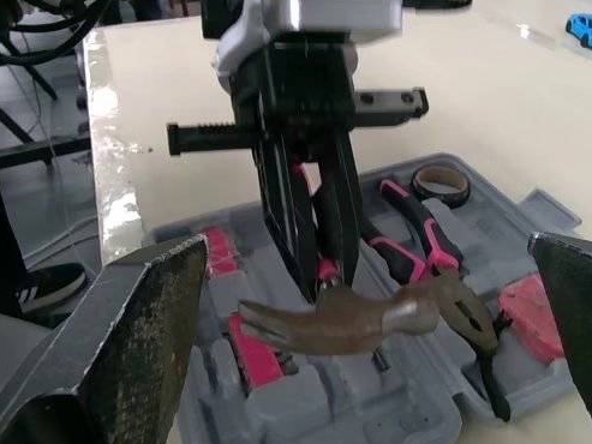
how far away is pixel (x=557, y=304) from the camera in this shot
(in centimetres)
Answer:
roughly 8.9 centimetres
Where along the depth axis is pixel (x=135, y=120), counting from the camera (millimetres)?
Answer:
roughly 482 millimetres
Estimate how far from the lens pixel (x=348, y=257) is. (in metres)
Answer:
roughly 0.190 metres
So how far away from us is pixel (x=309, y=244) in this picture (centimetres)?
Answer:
roughly 18.6 centimetres
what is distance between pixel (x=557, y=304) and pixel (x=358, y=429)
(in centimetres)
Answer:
roughly 15.2 centimetres
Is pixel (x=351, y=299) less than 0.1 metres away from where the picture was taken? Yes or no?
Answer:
no
